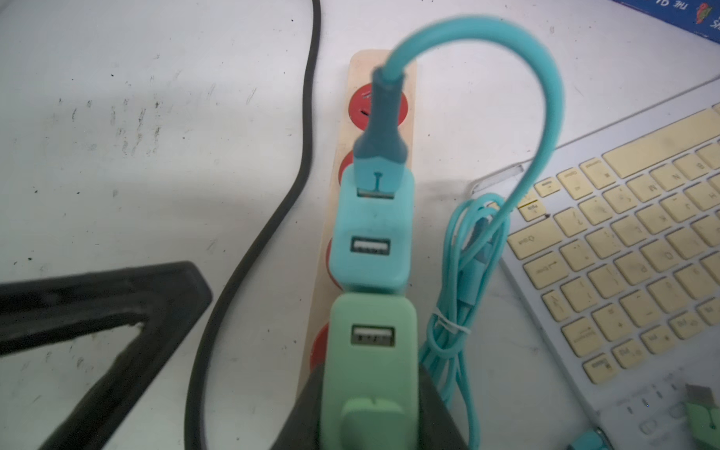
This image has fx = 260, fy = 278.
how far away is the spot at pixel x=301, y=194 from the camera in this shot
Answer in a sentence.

Measured from the camera, the spot at pixel x=301, y=194 is 183 millimetres away.

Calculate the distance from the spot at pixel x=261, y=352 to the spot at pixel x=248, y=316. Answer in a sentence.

The distance separating the spot at pixel x=261, y=352 and the spot at pixel x=248, y=316 is roughly 21 millimetres.

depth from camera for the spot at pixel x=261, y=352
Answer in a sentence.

From the lens, the spot at pixel x=261, y=352 is about 148 millimetres away.

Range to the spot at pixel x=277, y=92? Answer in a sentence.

The spot at pixel x=277, y=92 has a depth from the camera of 219 millimetres.

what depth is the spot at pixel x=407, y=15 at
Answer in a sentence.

From the look of it, the spot at pixel x=407, y=15 is 240 millimetres from the camera.

